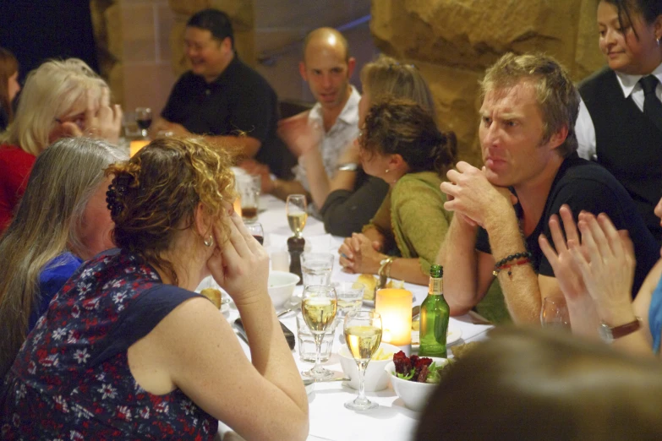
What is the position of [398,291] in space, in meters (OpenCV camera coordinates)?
(0.17, 0.18, 1.89)

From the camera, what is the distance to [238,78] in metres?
4.81

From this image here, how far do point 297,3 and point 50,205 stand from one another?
484cm

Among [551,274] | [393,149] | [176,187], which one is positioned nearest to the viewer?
[176,187]

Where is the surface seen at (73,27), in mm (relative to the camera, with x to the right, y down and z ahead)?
(-2461, -1844, 6992)

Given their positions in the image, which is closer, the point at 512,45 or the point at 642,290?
the point at 642,290

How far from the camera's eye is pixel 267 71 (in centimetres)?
637

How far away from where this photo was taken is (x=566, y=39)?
3408 millimetres

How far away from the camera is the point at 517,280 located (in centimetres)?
204

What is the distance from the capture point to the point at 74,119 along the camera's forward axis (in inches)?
115

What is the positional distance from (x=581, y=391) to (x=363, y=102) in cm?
294

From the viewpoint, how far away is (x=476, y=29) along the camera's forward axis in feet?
12.2

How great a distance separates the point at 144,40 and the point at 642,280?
214 inches

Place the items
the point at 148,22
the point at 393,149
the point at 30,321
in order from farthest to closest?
1. the point at 148,22
2. the point at 393,149
3. the point at 30,321

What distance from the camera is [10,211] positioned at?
278 cm

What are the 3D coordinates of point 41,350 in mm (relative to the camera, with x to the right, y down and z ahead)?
(-524, 234, 1323)

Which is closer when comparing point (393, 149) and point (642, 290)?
point (642, 290)

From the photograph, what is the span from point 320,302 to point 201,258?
36 cm

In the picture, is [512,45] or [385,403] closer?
[385,403]

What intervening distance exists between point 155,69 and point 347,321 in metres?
5.53

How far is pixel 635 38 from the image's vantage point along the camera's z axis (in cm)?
278

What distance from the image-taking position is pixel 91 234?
1.78m

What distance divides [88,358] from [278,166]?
390 centimetres
